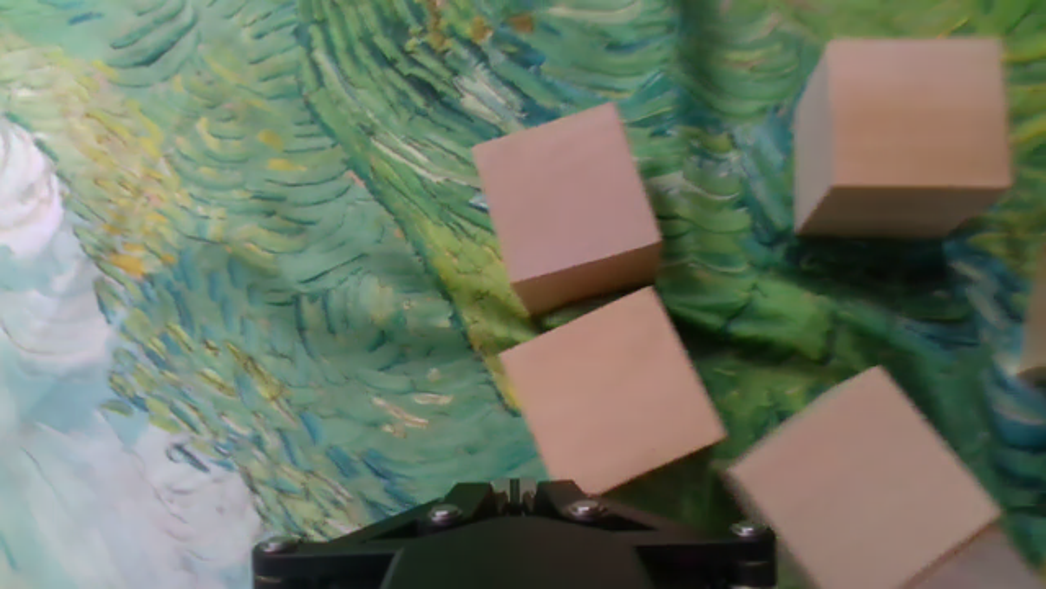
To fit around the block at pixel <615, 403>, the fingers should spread 0.060m.
